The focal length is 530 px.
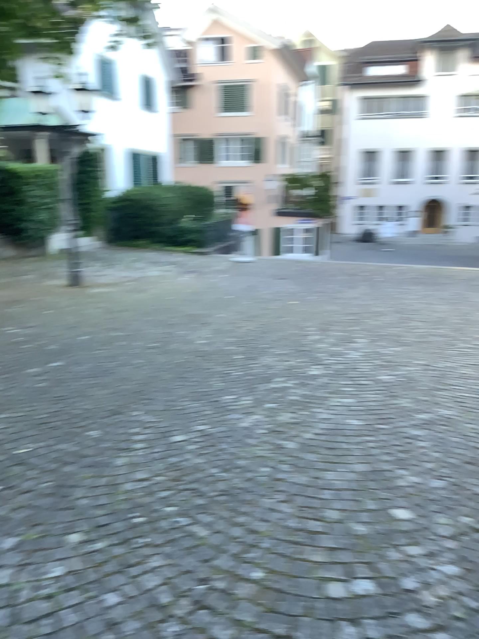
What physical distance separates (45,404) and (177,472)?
1.50 metres

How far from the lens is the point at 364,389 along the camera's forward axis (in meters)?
4.45

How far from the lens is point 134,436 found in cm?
336

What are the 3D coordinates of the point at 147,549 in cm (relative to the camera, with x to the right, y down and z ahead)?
(-37, 97, 219)

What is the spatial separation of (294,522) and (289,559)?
281 mm

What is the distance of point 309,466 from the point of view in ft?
9.78

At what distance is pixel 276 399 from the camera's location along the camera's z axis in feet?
13.6

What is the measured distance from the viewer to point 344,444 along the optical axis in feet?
10.8

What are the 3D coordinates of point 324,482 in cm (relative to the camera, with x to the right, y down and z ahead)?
(45, 89, 281)

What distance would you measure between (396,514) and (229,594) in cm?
97

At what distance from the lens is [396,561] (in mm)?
2145

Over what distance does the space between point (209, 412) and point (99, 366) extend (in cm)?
150

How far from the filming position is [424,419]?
3.79 m

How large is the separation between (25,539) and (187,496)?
744 mm

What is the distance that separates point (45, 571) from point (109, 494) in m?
0.60

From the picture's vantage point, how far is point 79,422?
359cm

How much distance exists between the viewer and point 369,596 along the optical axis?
194 centimetres

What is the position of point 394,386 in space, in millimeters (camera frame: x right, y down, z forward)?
(1322, 632, 4535)
